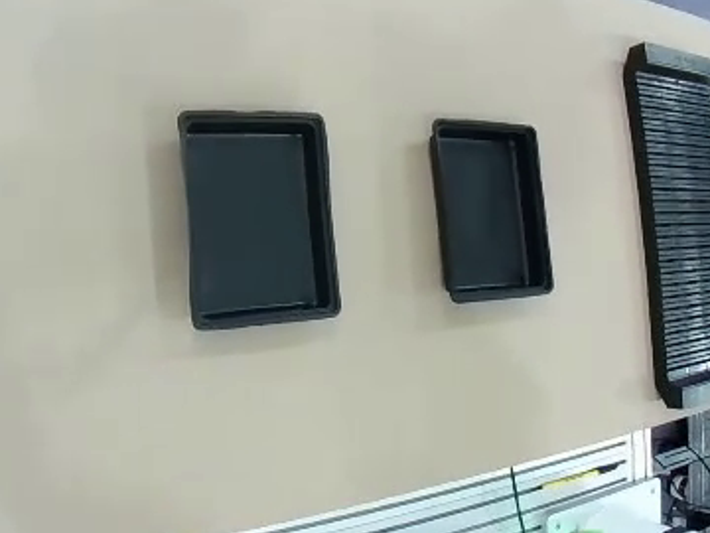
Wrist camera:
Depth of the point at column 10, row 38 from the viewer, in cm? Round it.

56 cm.

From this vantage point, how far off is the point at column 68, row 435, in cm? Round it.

56 cm.

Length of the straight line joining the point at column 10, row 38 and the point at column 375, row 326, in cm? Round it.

44 cm.

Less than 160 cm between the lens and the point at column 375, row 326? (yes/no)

Yes.

